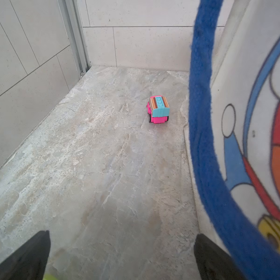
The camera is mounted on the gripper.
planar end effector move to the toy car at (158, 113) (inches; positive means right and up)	1.9, 0.9
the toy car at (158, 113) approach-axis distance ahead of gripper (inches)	6.4
